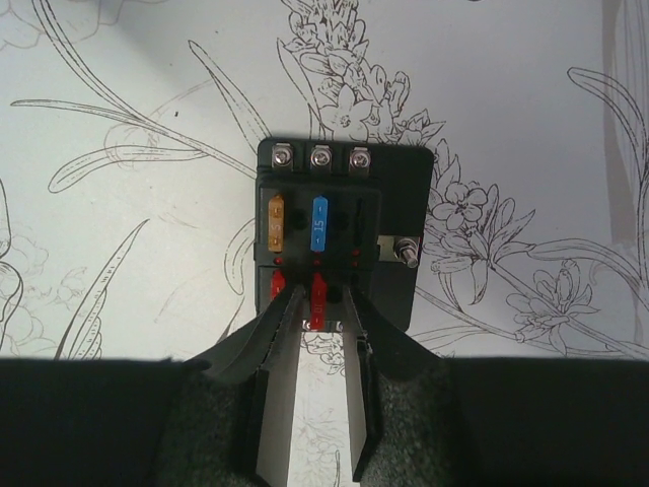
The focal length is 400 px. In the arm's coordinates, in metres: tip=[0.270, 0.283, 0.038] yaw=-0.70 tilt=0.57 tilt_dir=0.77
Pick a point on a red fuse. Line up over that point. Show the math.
Red fuse: pixel (318, 289)
Spot straight below the gripper: (312, 291)
Error right in the image ≈ 0.003 m
Error up in the image ≈ 0.001 m
Image right, in the arm's axes = (cos(yaw), sin(yaw)) = (cos(-0.70), sin(-0.70)) = (0.765, -0.644)
Image up, in the arm's axes = (-sin(yaw), cos(yaw)) = (0.644, 0.765)
Move = error right · image right + error up · image up = 0.003 · (0.765, -0.644) + 0.001 · (0.644, 0.765) = (0.003, -0.001) m
Goal = tip + move = (0.270, 0.283) + (0.003, -0.001) = (0.273, 0.282) m
Distance to move = √(0.003² + (-0.001)²) = 0.003 m
Lined up before moving (within 0.02 m)? 0.003 < 0.02, so yes
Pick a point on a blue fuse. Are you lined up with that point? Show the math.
Blue fuse: pixel (320, 205)
Spot straight below the gripper: (312, 291)
Error right in the image ≈ 0.004 m
Error up in the image ≈ 0.033 m
Image right, in the arm's axes = (cos(yaw), sin(yaw)) = (cos(-0.70), sin(-0.70)) = (0.765, -0.644)
Image up, in the arm's axes = (-sin(yaw), cos(yaw)) = (0.644, 0.765)
Move = error right · image right + error up · image up = 0.004 · (0.765, -0.644) + 0.033 · (0.644, 0.765) = (0.024, 0.023) m
Goal = tip + move = (0.270, 0.283) + (0.024, 0.023) = (0.294, 0.306) m
Distance to move = √(0.024² + 0.023²) = 0.033 m
Lined up (within 0.02 m)? 0.033 ≥ 0.02, so no
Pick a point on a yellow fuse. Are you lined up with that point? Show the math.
Yellow fuse: pixel (276, 205)
Spot straight below the gripper: (312, 291)
Error right in the image ≈ -0.012 m
Error up in the image ≈ 0.033 m
Image right, in the arm's axes = (cos(yaw), sin(yaw)) = (cos(-0.70), sin(-0.70)) = (0.765, -0.644)
Image up, in the arm's axes = (-sin(yaw), cos(yaw)) = (0.644, 0.765)
Move = error right · image right + error up · image up = -0.012 · (0.765, -0.644) + 0.033 · (0.644, 0.765) = (0.012, 0.033) m
Goal = tip + move = (0.270, 0.283) + (0.012, 0.033) = (0.282, 0.316) m
Distance to move = √(0.012² + 0.033²) = 0.035 m
Lined up (within 0.02 m)? 0.035 ≥ 0.02, so no
